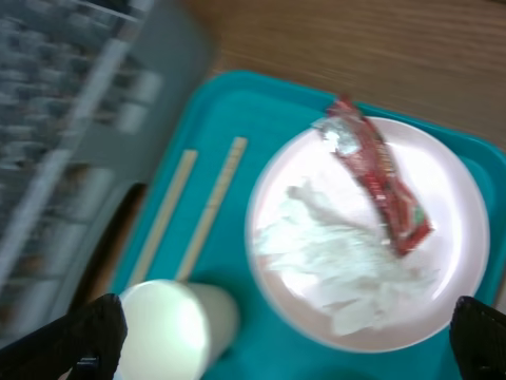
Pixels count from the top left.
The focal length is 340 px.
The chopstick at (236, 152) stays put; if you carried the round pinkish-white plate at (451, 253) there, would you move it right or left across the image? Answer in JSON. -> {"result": "left"}
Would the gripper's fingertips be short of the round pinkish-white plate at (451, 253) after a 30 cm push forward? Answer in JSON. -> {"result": false}
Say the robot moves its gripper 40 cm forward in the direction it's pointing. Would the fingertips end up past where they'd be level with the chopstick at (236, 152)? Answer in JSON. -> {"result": true}
